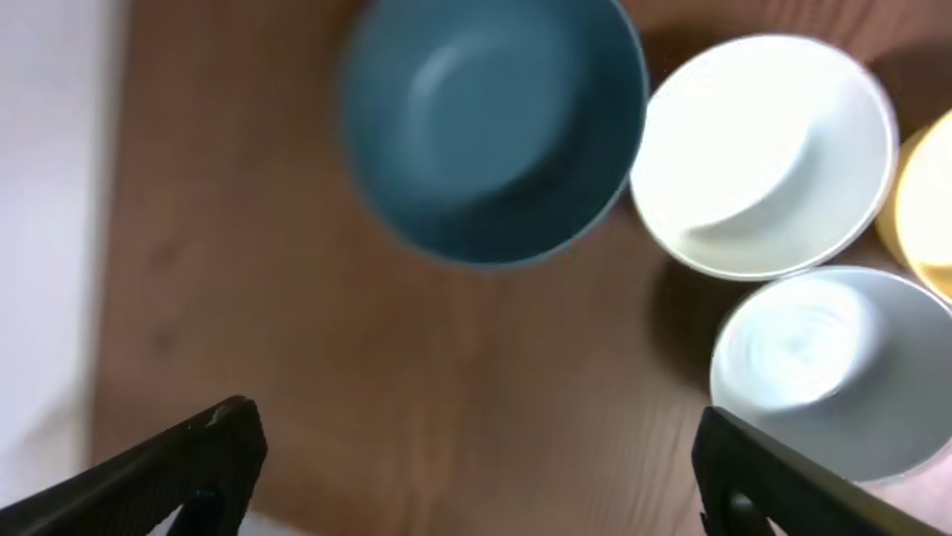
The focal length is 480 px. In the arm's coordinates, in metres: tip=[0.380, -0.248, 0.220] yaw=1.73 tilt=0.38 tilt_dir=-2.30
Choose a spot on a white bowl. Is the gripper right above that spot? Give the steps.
White bowl: pixel (765, 163)
Spot straight below the gripper: (561, 275)
Offset right in the image ≈ 0.113 m
Offset up in the image ≈ 0.069 m
Image right, in the arm's axes = (cos(yaw), sin(yaw)) = (cos(1.73), sin(1.73)) = (-0.159, 0.987)
Image up, in the arm's axes = (-sin(yaw), cos(yaw)) = (-0.987, -0.159)
Move = offset right × image right + offset up × image up = 0.113 × (-0.159, 0.987) + 0.069 × (-0.987, -0.159) = (-0.086, 0.101) m
Target = tip + move = (0.380, -0.248) + (-0.086, 0.101) = (0.294, -0.147) m
Length of the move = √((-0.086)² + 0.101²) = 0.133 m
Lined up (within 0.02 m)? 0.133 ≥ 0.02, so no
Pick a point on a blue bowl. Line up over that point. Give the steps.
Blue bowl: pixel (497, 84)
Spot straight below the gripper: (561, 275)
Offset right in the image ≈ -0.042 m
Offset up in the image ≈ 0.120 m
Image right, in the arm's axes = (cos(yaw), sin(yaw)) = (cos(1.73), sin(1.73)) = (-0.159, 0.987)
Image up, in the arm's axes = (-sin(yaw), cos(yaw)) = (-0.987, -0.159)
Move = offset right × image right + offset up × image up = -0.042 × (-0.159, 0.987) + 0.120 × (-0.987, -0.159) = (-0.112, -0.061) m
Target = tip + move = (0.380, -0.248) + (-0.112, -0.061) = (0.268, -0.309) m
Length of the move = √((-0.112)² + (-0.061)²) = 0.128 m
Lined up already (within 0.02 m)? 0.128 ≥ 0.02, so no
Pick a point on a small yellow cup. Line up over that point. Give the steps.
Small yellow cup: pixel (914, 222)
Spot straight below the gripper: (561, 275)
Offset right in the image ≈ 0.188 m
Offset up in the image ≈ 0.037 m
Image right, in the arm's axes = (cos(yaw), sin(yaw)) = (cos(1.73), sin(1.73)) = (-0.159, 0.987)
Image up, in the arm's axes = (-sin(yaw), cos(yaw)) = (-0.987, -0.159)
Move = offset right × image right + offset up × image up = 0.188 × (-0.159, 0.987) + 0.037 × (-0.987, -0.159) = (-0.066, 0.180) m
Target = tip + move = (0.380, -0.248) + (-0.066, 0.180) = (0.314, -0.068) m
Length of the move = √((-0.066)² + 0.180²) = 0.192 m
Lined up already (within 0.02 m)? 0.192 ≥ 0.02, so no
